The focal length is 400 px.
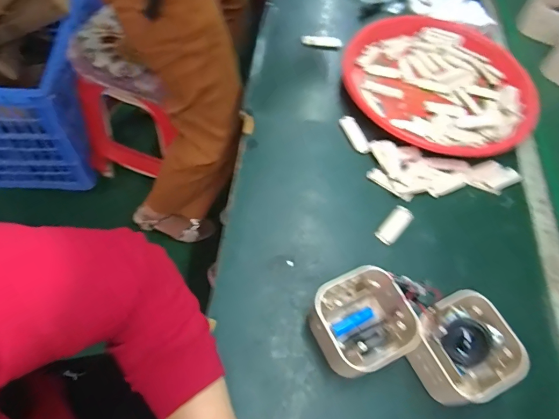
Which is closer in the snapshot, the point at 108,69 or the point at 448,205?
the point at 448,205

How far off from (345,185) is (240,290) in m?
0.203

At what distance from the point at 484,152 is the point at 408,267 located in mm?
206

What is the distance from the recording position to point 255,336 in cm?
42.8

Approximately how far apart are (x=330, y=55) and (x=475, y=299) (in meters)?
0.441

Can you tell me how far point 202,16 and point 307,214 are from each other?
1.308 ft

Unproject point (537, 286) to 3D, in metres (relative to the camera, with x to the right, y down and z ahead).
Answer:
(0.314, 0.094, 0.482)

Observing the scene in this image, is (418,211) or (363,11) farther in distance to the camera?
(363,11)

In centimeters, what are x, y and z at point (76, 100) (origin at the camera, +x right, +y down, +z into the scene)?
(-56.3, -30.1, 111.2)

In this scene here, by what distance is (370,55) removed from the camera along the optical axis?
2.158 feet

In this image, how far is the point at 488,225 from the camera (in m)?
0.518

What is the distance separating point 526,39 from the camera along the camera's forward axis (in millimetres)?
739

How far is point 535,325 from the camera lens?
0.451 m

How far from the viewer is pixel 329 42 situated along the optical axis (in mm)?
664

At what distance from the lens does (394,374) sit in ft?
1.353

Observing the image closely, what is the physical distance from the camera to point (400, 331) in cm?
39.4

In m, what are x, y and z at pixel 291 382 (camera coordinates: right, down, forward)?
(0.012, 0.177, 0.408)

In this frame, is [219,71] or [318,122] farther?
[219,71]

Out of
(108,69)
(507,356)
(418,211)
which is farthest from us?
(108,69)

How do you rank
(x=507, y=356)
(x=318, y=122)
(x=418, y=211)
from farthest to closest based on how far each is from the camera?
(x=318, y=122), (x=418, y=211), (x=507, y=356)

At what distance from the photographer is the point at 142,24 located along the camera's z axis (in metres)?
0.687

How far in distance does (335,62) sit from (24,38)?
3.835 feet

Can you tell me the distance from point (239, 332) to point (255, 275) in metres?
0.063
